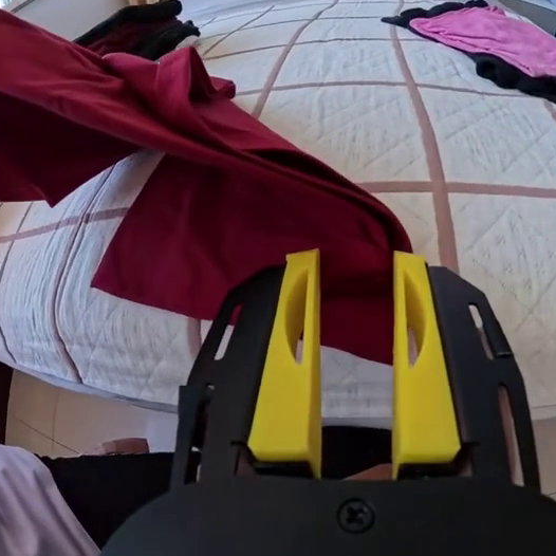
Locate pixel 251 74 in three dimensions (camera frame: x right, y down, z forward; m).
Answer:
(-0.059, -0.307, 0.400)

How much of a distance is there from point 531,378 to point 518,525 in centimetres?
17.9

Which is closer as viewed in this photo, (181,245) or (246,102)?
(181,245)

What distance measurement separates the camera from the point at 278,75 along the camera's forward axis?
37.6cm

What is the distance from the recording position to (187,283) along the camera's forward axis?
236 mm

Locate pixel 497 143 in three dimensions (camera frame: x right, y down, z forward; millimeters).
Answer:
(204, -139, 217)

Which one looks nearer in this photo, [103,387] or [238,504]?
[238,504]

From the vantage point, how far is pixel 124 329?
24.9 centimetres

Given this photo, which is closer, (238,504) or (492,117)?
(238,504)

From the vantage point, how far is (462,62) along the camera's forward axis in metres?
0.322

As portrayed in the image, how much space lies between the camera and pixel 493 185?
0.637 feet

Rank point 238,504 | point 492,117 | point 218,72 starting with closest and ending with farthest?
1. point 238,504
2. point 492,117
3. point 218,72

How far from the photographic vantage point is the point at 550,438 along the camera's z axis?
46.7 centimetres

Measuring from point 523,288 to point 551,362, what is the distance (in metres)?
0.060

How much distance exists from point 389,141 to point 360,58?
0.770ft

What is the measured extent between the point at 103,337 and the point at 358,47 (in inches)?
21.08

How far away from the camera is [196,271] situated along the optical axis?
238mm

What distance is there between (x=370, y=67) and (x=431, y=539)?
474 millimetres

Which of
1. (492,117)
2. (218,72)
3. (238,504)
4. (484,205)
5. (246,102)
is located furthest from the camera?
(218,72)

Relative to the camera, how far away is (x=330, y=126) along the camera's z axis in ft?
0.915

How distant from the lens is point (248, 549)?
40 millimetres

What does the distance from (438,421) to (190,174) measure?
0.293m

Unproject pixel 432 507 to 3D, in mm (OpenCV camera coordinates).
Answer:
(25, 42, 38)
